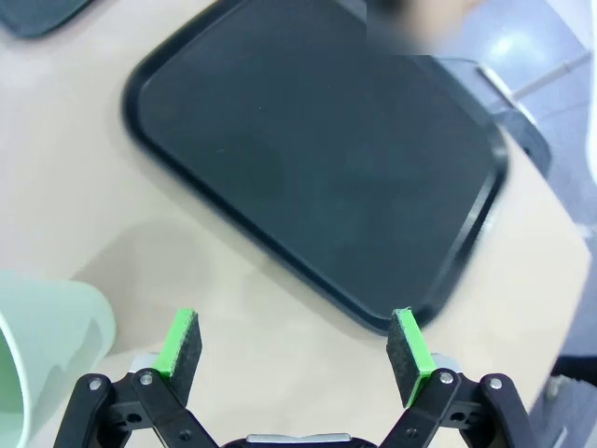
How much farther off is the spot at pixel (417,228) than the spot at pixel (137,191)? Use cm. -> 4.6
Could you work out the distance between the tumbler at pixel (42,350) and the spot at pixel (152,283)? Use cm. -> 13.8
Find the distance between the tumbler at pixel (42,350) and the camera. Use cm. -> 10.7
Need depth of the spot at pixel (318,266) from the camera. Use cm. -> 27.0
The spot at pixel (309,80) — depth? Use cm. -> 28.3
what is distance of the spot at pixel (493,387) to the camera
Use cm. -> 8.2
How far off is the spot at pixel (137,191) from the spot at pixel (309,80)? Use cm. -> 17.6
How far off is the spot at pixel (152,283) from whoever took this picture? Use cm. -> 24.4
